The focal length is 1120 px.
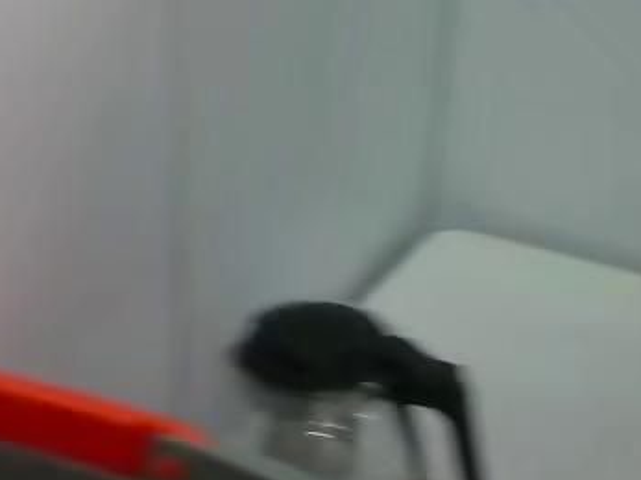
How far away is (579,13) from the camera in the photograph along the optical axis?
83.2cm

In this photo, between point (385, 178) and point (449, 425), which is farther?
point (385, 178)

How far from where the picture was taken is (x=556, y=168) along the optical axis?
2.938 feet

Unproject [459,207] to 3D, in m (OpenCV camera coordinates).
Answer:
(0.118, -0.027, 0.955)

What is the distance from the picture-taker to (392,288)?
0.86m

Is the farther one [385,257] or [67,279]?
[385,257]

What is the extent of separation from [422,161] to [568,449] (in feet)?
1.05

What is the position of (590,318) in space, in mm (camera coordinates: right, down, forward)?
(199, 59, 824)

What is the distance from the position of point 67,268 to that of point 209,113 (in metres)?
0.12

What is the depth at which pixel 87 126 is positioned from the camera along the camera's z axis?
0.50 m

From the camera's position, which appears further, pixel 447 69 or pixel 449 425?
pixel 447 69

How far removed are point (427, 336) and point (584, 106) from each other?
0.23m

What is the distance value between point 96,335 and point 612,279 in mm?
466

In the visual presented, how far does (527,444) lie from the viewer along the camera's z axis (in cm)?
69.2

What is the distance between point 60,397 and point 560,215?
0.58m

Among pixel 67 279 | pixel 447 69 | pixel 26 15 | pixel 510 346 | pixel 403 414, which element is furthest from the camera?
pixel 447 69

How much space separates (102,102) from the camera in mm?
505

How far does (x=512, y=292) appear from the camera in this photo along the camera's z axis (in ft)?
2.81

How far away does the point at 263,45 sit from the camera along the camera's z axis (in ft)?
2.04

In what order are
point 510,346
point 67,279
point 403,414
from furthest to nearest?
1. point 510,346
2. point 403,414
3. point 67,279

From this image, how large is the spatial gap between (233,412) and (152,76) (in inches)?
10.21

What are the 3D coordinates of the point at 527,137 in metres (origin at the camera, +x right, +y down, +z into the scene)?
(0.167, -0.083, 0.896)

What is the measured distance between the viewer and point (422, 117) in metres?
0.91
